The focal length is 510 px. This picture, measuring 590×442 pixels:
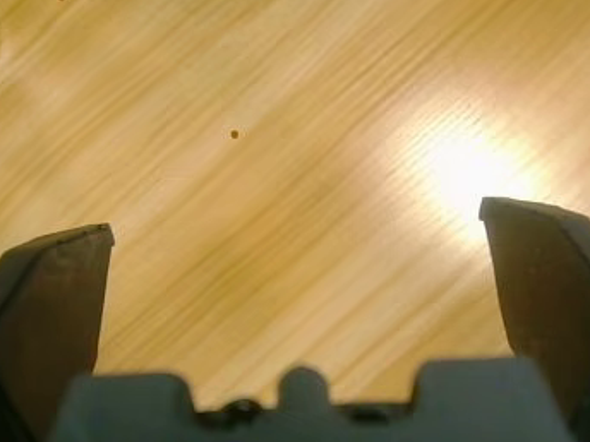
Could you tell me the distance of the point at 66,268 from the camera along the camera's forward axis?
97 millimetres

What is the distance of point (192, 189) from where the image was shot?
0.24 meters

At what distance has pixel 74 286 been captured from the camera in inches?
3.96

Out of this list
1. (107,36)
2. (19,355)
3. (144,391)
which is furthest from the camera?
(107,36)

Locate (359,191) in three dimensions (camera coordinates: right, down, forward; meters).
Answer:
(0.031, -0.014, 0.244)

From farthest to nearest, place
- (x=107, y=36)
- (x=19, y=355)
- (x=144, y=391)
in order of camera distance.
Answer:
1. (x=107, y=36)
2. (x=19, y=355)
3. (x=144, y=391)

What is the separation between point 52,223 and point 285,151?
0.11m

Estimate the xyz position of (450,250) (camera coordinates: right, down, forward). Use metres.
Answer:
(0.075, 0.015, 0.247)

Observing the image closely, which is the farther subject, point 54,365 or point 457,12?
point 457,12

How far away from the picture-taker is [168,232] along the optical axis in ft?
0.78

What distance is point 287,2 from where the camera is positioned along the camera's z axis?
242 millimetres

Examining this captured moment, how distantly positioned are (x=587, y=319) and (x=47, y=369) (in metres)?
0.09

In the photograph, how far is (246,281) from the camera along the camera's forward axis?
241 millimetres

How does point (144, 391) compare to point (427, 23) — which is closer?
point (144, 391)

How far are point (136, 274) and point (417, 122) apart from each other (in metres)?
0.15

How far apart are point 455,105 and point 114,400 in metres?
0.23

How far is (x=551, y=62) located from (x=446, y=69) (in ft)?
0.17

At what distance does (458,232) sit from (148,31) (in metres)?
0.17

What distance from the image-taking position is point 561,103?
250 mm

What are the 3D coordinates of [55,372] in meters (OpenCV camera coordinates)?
(-0.043, 0.027, 0.089)

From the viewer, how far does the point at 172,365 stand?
23.9cm

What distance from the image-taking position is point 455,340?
0.25 metres

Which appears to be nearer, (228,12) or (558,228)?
(558,228)
